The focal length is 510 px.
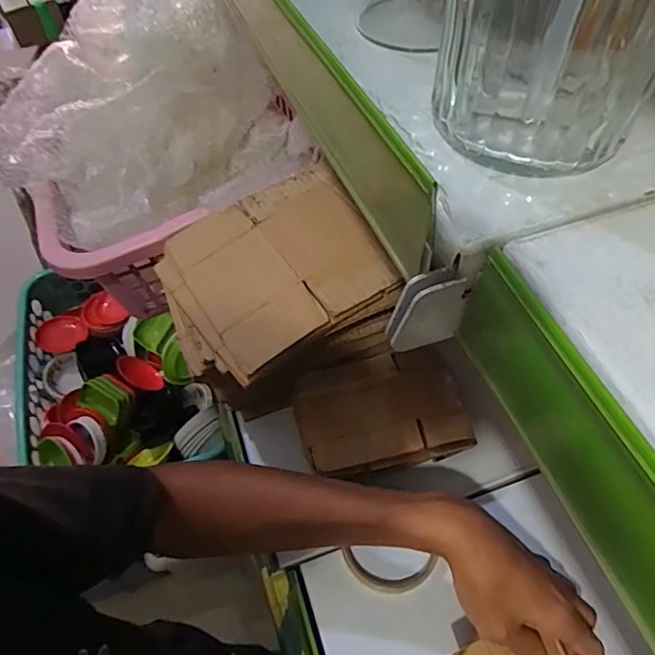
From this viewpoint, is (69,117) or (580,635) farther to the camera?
(69,117)

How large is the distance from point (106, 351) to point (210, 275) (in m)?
0.54

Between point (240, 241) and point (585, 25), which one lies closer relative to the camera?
point (585, 25)

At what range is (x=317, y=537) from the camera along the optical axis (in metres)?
0.38

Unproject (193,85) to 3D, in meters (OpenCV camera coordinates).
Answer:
(-0.143, -0.258, 0.548)

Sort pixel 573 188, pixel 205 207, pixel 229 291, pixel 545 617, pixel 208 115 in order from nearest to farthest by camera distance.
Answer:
pixel 573 188, pixel 545 617, pixel 229 291, pixel 205 207, pixel 208 115

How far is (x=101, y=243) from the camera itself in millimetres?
487

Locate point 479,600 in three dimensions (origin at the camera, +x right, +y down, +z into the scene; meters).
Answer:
(0.098, 0.177, 0.333)

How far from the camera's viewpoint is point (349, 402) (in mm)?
466

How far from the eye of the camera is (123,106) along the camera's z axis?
50.9 centimetres

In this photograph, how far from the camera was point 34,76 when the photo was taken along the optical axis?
2.045ft

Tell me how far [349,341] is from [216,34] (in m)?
0.35

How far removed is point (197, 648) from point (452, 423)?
374 millimetres

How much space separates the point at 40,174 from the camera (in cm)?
52.7

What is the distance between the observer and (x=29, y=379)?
845mm

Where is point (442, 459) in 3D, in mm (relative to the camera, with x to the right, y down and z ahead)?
(108, 124, 484)

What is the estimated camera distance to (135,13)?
0.53 metres

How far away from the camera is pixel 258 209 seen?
1.493 feet

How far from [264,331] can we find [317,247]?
0.09 metres

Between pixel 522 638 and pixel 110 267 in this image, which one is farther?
pixel 110 267

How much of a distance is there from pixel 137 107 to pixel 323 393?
343 mm

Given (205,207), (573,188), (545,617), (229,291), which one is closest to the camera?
(573,188)
